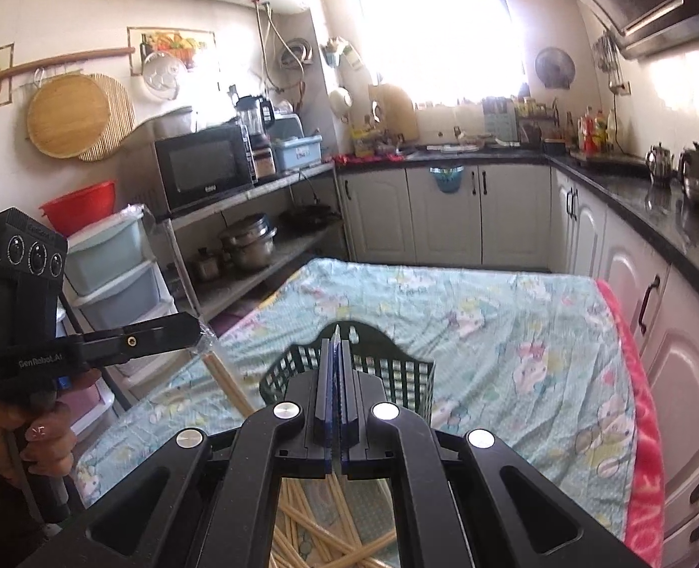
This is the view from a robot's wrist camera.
As seen in the photo, which lies farther from the camera: the point at (365, 92) or the point at (525, 58)?
Answer: The point at (365, 92)
4.1 feet: is the point at (419, 246) farther than that from the camera?
Answer: Yes
Checking: how far is the point at (254, 45) from my camera right now? Roughly is fine.
Answer: About 5 feet
distance camera the point at (498, 201)
Roughly is fine.
Answer: About 5 feet
Distance of the point at (274, 203) from the lens? Roughly is fine.
Answer: About 6 feet
what depth is the point at (422, 89) at
Roughly is fine.
Answer: About 6 feet
How far off is the point at (419, 246) from the point at (422, 89)? Roughly is fine.
Answer: About 4 feet
